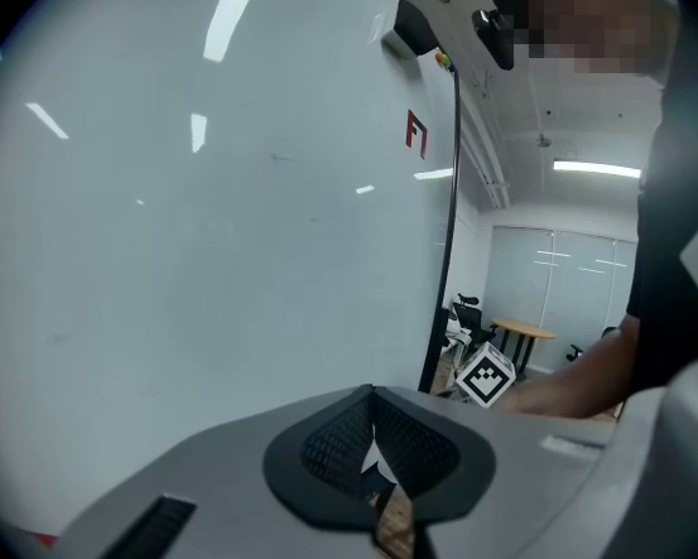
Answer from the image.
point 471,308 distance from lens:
235.9 cm.
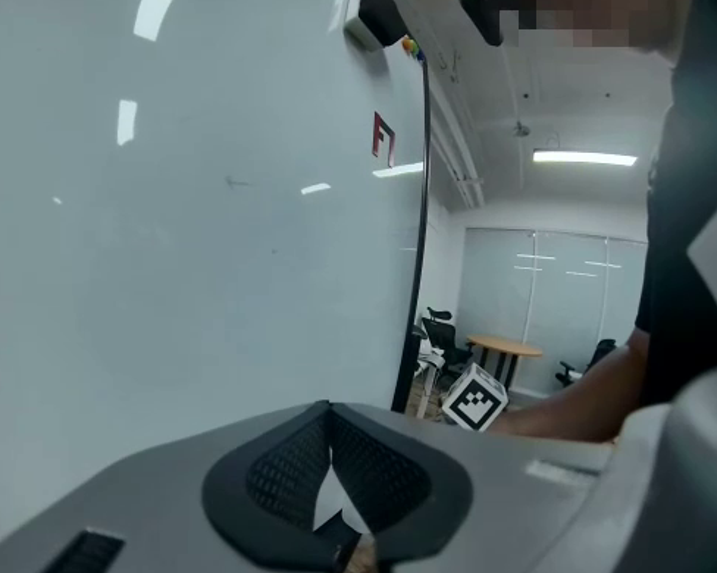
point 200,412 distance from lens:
10.4 cm.
